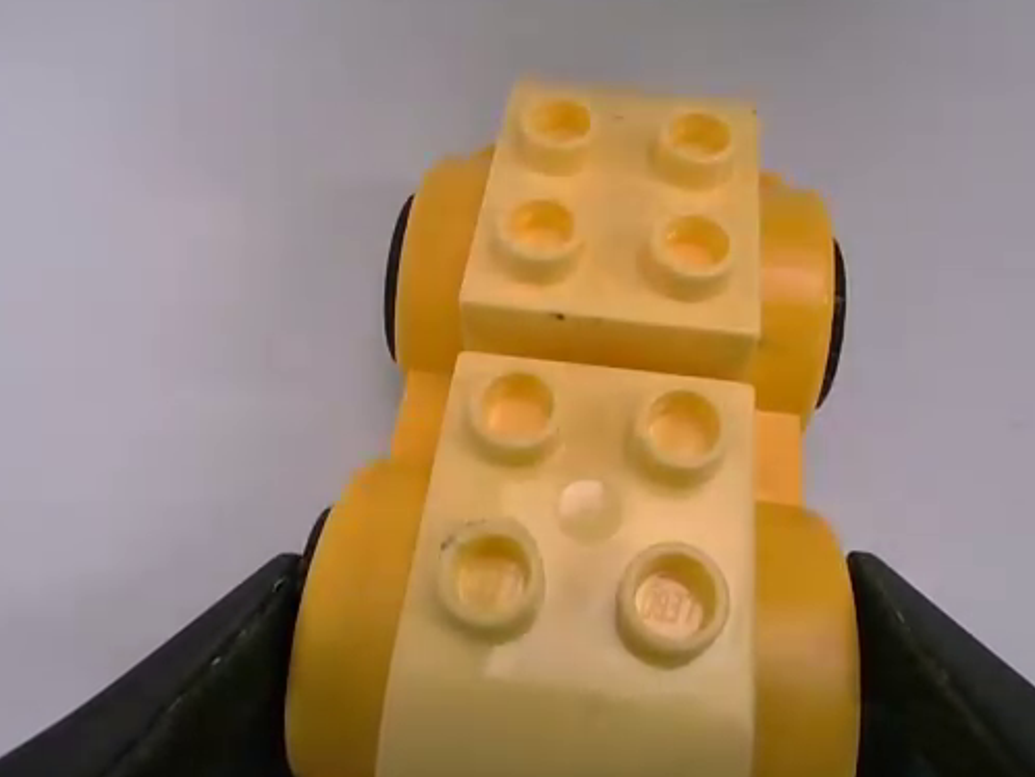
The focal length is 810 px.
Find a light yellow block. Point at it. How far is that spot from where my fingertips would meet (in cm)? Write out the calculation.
Where the fingertips would meet: at (562, 603), depth ≈ 9.5 cm
Light yellow block: at (574, 649), depth ≈ 6.9 cm
Forward = object depth - fingertip depth = 6.9 - 9.5 = -2.6 cm
Right of the fingertips ≈ 0.1 cm
Down from the fingertips ≈ -0.5 cm
Straight-line distance = sqrt(forward^2 + right^2 + down^2) = sqrt((-2.6)^2 + 0.1^2 + (-0.5)^2) = 2.6 cm
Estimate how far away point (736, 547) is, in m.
0.07
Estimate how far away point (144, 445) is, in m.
0.12
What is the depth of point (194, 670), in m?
0.07
